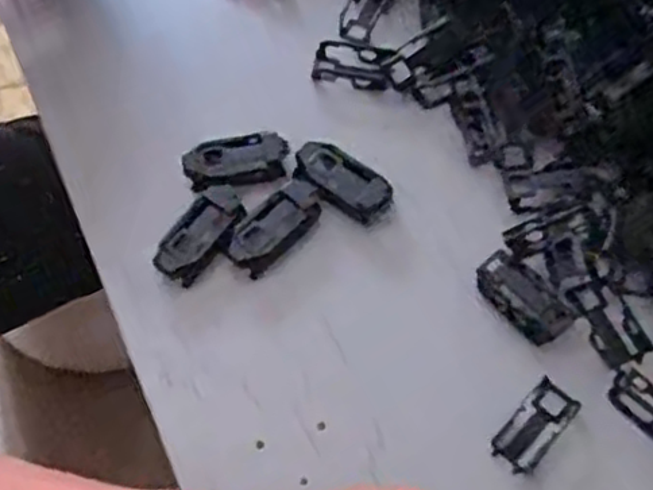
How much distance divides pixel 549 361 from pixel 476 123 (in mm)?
119

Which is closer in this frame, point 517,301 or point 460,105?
point 517,301

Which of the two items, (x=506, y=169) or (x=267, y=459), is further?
(x=506, y=169)

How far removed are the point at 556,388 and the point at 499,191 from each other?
3.80 inches

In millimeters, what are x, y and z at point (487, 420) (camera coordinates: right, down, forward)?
(66, 72, 362)

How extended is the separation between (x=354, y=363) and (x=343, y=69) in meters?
0.155

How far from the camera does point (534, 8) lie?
407 mm

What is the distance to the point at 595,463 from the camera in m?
0.358

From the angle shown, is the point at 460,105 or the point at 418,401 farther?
the point at 460,105

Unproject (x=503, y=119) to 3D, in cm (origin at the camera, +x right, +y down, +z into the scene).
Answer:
(8.4, -6.0, 41.3)

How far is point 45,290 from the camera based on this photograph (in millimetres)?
588

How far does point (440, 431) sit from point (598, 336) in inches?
3.15

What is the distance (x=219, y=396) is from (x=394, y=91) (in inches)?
6.90

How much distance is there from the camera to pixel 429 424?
364 mm

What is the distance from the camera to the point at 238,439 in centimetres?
36.2

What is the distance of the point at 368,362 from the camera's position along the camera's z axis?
0.375 metres

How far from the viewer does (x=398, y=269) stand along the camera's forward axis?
392 mm

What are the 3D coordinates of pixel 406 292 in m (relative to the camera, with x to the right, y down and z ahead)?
(0.036, 0.021, 0.388)

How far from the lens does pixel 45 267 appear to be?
57.9cm

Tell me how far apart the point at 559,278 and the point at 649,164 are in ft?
0.213

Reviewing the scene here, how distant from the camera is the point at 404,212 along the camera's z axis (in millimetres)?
405
